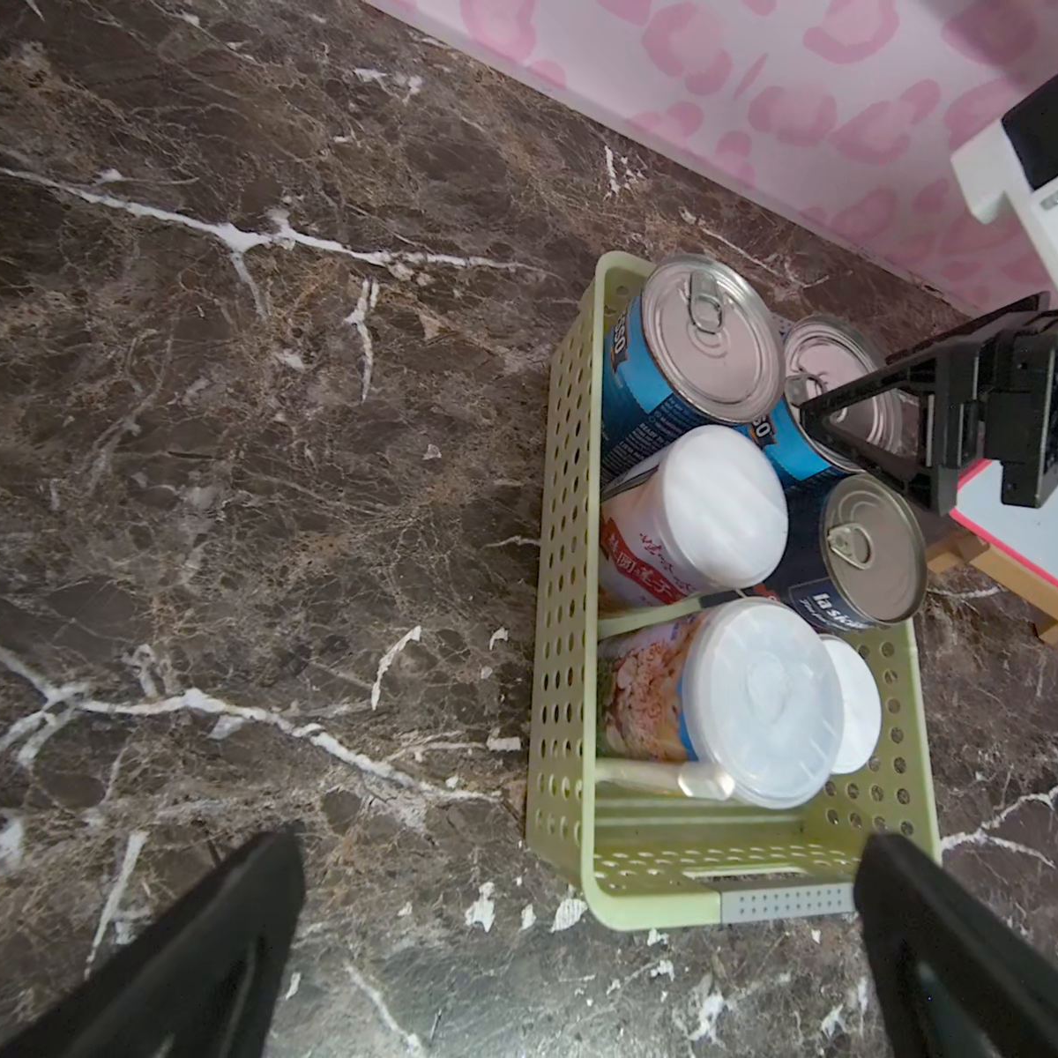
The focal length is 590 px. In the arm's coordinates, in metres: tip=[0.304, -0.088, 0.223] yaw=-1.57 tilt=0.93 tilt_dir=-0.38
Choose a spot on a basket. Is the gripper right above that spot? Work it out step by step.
Basket: pixel (562, 549)
Going straight down, the gripper lands at: (371, 807)
Error right in the image: about 0.072 m
Error up in the image: about 0.112 m
Image right, in the arm's axes = (cos(yaw), sin(yaw)) = (cos(-1.57), sin(-1.57)) = (0.001, -1.000)
Image up, in the arm's axes = (-sin(yaw), cos(yaw)) = (1.000, 0.001)
Move = error right * image right + error up * image up = 0.072 * (0.001, -1.000) + 0.112 * (1.000, 0.001) = (0.112, -0.072) m
New position = tip + move = (0.304, -0.088) + (0.112, -0.072) = (0.416, -0.160) m
Length of the move = sqrt(0.112^2 + (-0.072)^2) = 0.133 m
Lined up (within 0.02 m)? 0.133 >= 0.02, so no
